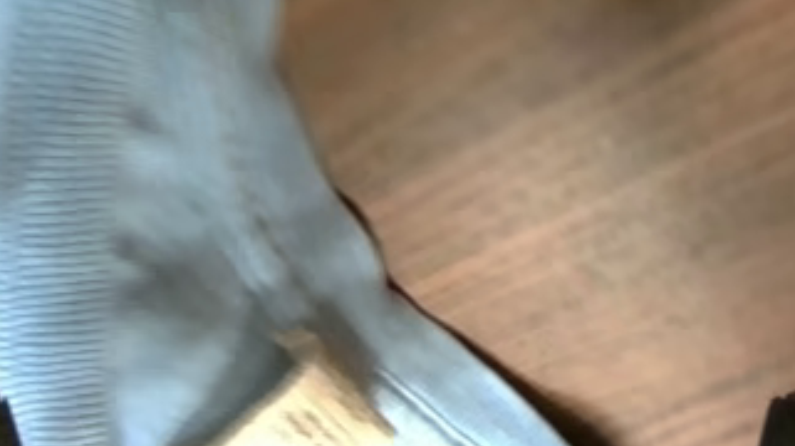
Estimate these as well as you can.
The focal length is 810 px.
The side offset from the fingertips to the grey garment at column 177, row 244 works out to 4 centimetres left.
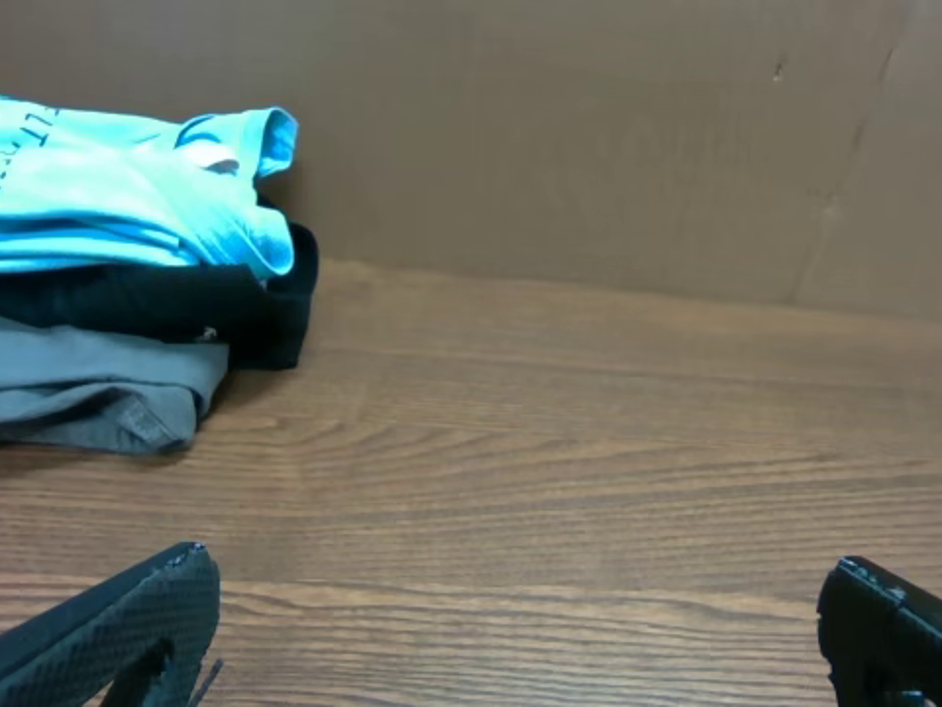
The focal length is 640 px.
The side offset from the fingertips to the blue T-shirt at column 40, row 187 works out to 26 centimetres left.
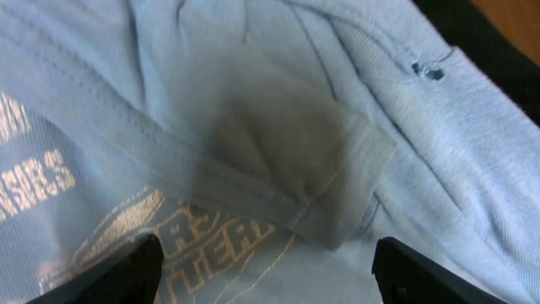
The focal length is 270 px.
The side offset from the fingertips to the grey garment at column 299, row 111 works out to 1 centimetre right.
